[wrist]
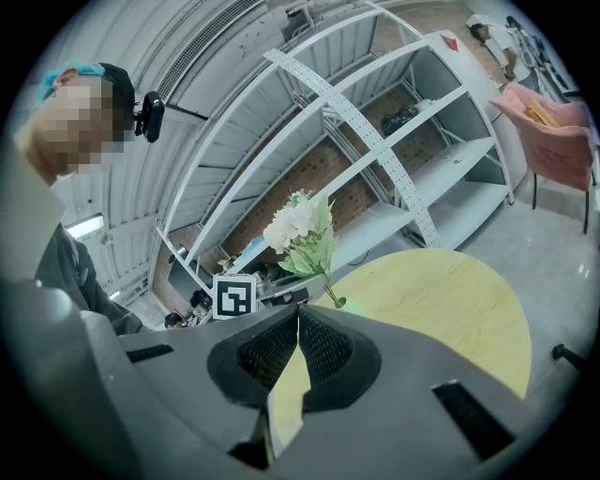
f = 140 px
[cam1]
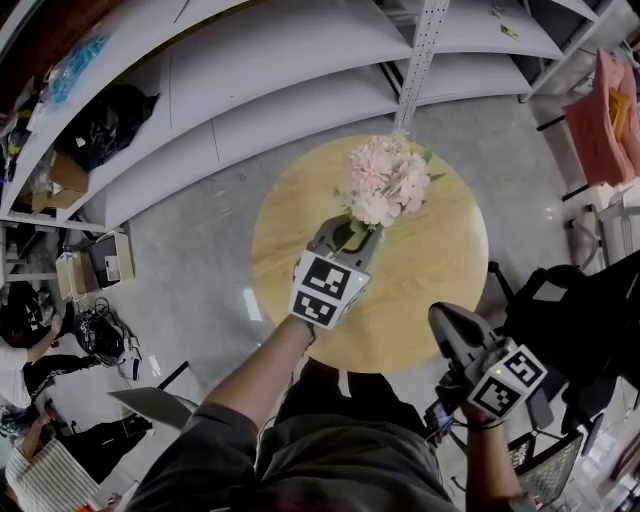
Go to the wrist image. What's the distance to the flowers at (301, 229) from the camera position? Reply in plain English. I'd say 22.4cm.
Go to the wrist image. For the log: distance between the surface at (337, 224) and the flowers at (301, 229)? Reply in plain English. Around 134.0cm, point to point.
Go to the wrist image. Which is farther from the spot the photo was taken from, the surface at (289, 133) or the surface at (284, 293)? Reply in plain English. The surface at (289, 133) is further away.
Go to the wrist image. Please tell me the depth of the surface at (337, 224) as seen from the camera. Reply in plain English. I'd say 149.6cm.
